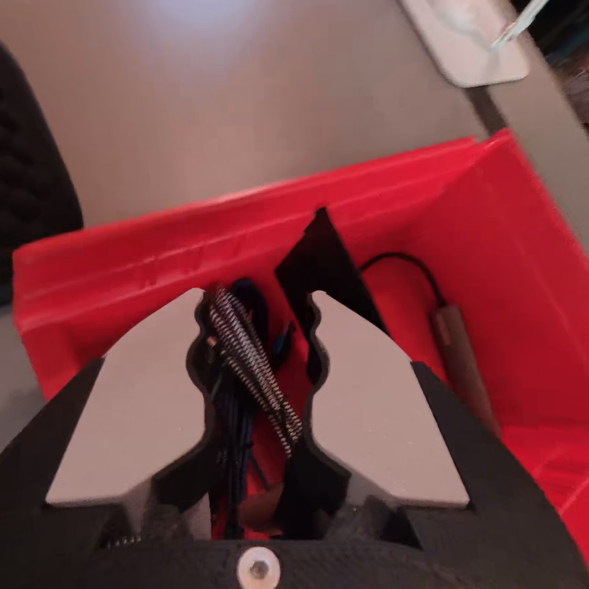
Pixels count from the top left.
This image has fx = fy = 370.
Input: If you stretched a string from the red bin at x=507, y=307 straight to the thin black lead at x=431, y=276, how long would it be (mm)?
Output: 60 mm
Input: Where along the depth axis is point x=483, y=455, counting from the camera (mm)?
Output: 73 mm
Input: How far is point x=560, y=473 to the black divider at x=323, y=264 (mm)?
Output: 192 mm
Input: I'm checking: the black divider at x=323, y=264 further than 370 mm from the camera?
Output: no
